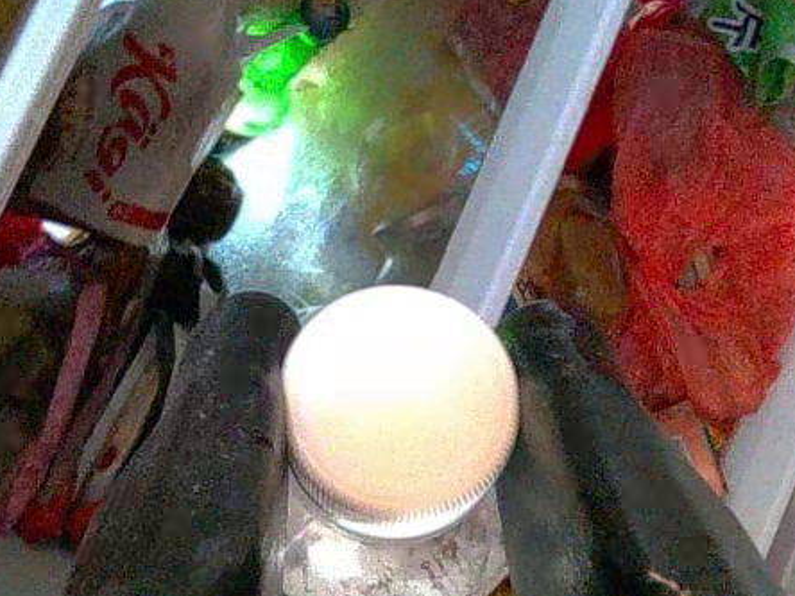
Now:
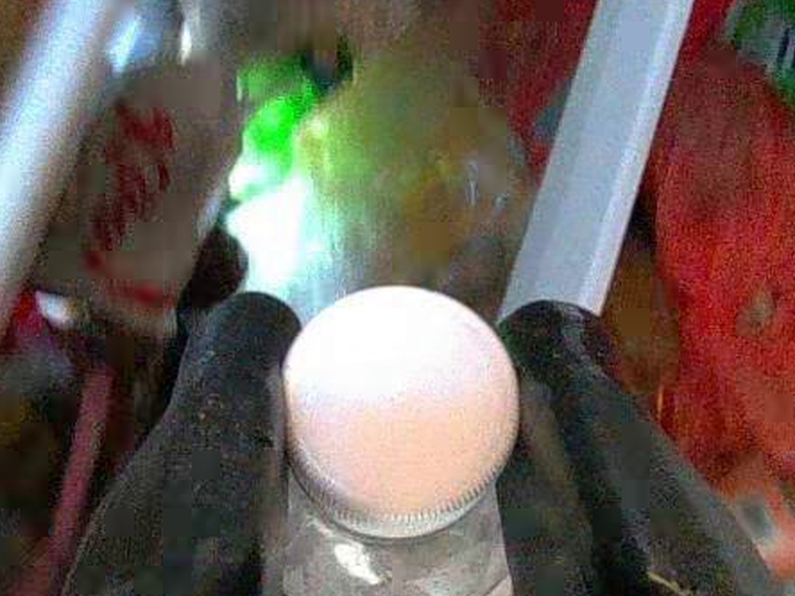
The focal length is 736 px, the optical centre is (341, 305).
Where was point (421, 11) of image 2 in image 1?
out of view
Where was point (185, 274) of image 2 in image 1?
[179, 197]
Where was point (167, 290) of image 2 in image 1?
[162, 212]
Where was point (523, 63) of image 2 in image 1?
[509, 24]
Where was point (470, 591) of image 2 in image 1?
on the gripper
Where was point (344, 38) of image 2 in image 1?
out of view
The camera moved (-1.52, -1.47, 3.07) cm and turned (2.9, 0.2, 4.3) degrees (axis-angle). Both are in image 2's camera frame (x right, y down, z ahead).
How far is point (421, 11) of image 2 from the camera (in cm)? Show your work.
Match in image 1: out of view, so can't triangulate
Depth ~ 42.7 cm
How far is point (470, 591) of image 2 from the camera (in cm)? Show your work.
Match in image 1: it moves with the camera, so can't triangulate
Depth ~ 10.2 cm
